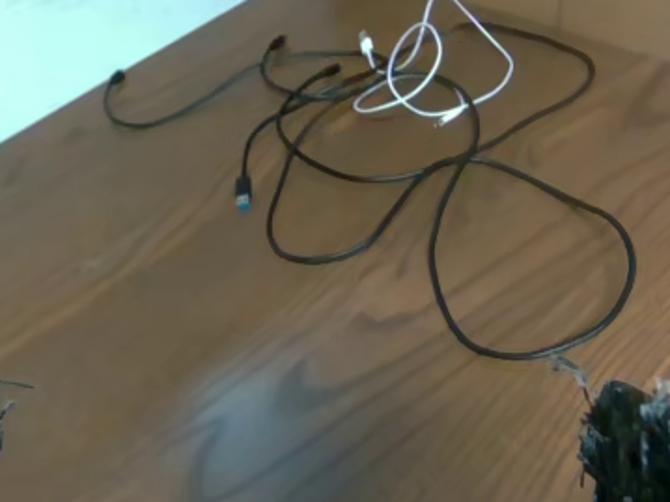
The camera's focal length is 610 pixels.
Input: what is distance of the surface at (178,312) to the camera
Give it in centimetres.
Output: Roughly 50.0cm.
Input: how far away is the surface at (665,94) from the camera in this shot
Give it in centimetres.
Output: Maybe 57.1cm.
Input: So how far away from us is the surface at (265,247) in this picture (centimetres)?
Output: Roughly 53.3cm from the viewpoint.
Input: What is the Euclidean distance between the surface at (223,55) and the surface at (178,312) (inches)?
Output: That's roughly 16.0in.
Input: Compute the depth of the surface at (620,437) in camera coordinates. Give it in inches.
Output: It's about 3.6in away.
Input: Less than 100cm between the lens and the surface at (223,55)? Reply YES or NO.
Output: YES
